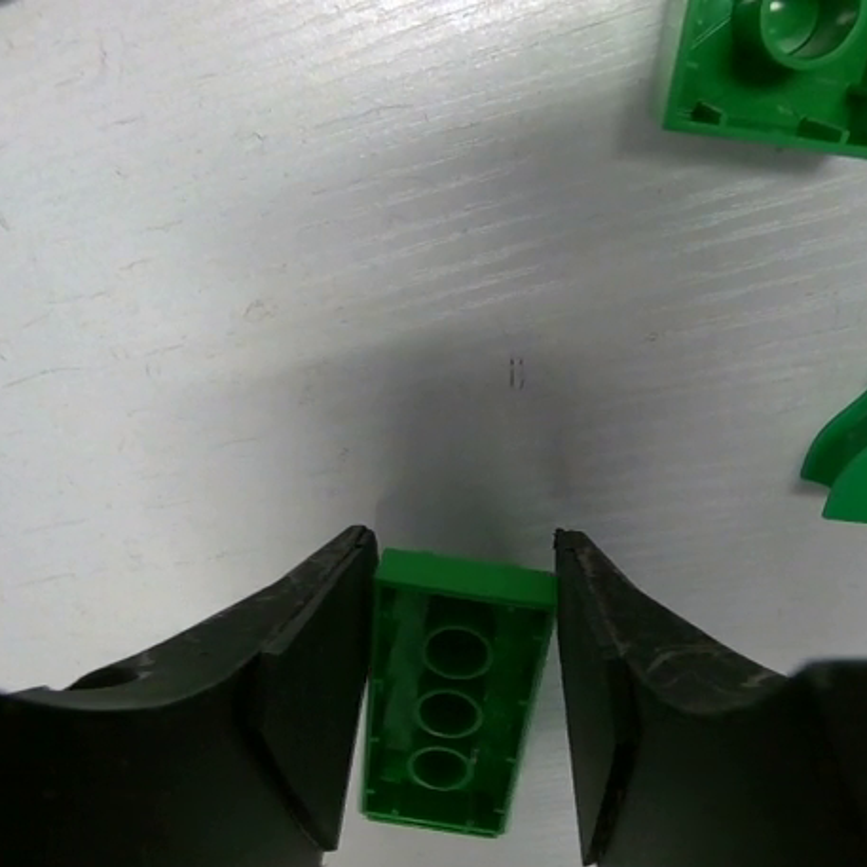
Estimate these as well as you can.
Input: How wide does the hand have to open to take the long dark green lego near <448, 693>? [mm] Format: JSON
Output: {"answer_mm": 31}
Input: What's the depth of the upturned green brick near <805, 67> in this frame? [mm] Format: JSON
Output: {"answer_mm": 94}
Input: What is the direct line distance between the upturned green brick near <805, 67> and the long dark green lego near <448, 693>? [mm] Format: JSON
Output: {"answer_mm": 118}
